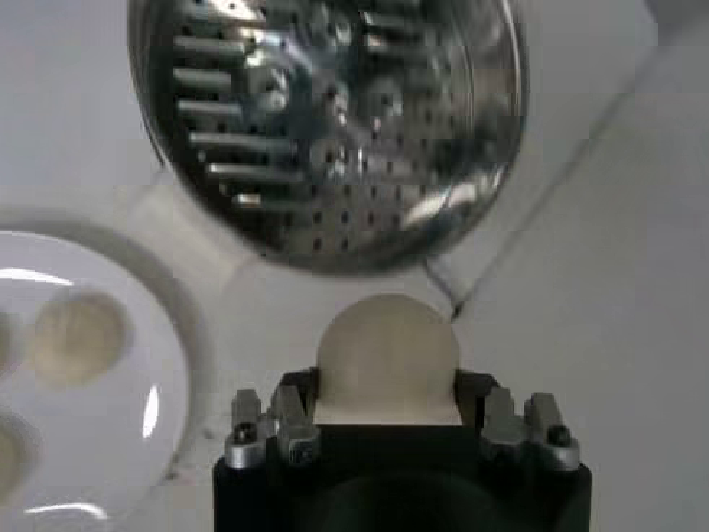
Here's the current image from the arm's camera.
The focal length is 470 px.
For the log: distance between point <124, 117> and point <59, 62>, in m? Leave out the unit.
0.072

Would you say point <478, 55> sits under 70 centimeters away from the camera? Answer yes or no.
Yes.

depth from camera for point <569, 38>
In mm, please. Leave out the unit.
651

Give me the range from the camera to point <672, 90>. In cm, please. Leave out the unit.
72.8

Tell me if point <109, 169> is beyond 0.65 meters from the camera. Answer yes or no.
No.

